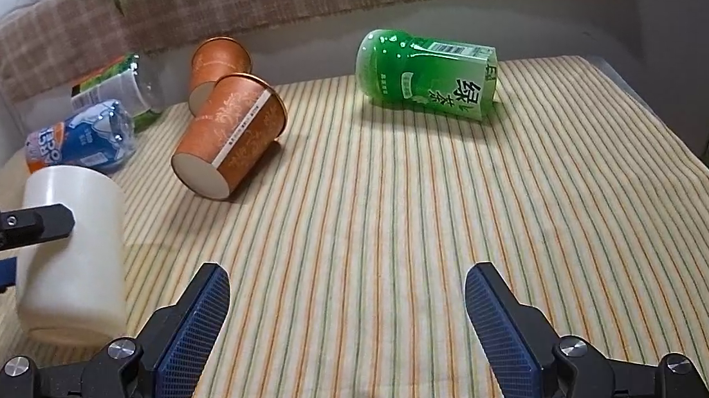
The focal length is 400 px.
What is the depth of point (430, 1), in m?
0.417
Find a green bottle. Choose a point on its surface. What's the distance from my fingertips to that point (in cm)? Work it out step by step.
Where the fingertips would meet: at (351, 273), depth ≈ 12.9 cm
Green bottle: at (399, 68), depth ≈ 32.2 cm
Forward = object depth - fingertip depth = 32.2 - 12.9 = 19.3 cm
Right of the fingertips ≈ 4.2 cm
Down from the fingertips ≈ -11.6 cm
Distance = sqrt(forward^2 + right^2 + down^2) = sqrt(19.3^2 + 4.2^2 + (-11.6)^2) = 22.9 cm
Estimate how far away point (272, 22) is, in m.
0.433
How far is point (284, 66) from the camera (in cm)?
46.6
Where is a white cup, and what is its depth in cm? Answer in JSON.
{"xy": [71, 292], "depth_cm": 16.0}
